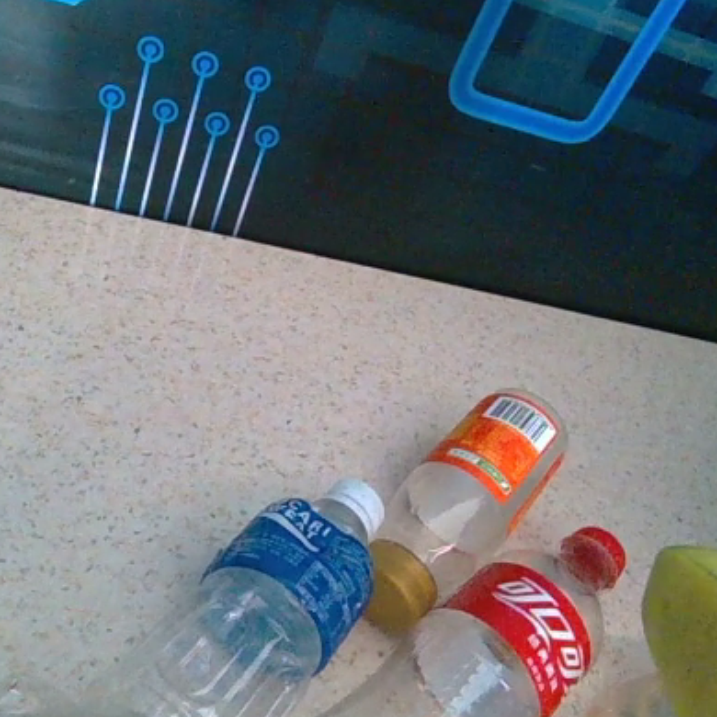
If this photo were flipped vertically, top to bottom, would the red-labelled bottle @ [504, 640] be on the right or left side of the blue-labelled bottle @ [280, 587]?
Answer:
right
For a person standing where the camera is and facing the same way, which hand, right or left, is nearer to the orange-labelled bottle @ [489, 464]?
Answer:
right
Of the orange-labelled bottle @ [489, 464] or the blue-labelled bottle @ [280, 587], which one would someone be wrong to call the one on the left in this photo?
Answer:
the orange-labelled bottle
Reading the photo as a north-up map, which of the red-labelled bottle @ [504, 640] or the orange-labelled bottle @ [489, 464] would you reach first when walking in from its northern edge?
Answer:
the orange-labelled bottle
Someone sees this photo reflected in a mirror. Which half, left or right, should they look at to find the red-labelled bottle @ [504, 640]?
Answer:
left
